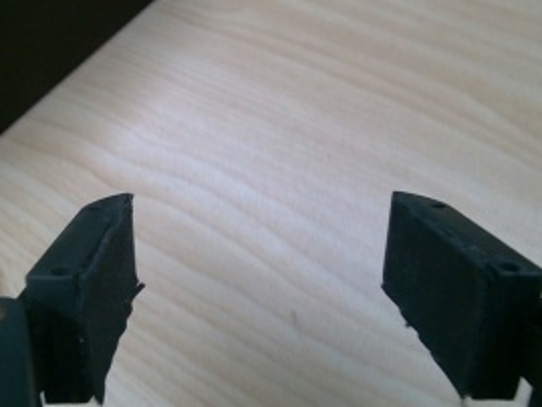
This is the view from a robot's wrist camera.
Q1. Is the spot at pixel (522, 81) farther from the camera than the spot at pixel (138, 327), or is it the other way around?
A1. My answer is the spot at pixel (522, 81).

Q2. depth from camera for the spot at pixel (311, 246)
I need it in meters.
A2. The spot at pixel (311, 246) sits about 0.178 m away.

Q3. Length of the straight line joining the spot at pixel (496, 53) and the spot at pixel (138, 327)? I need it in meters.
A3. Estimated: 0.214 m.

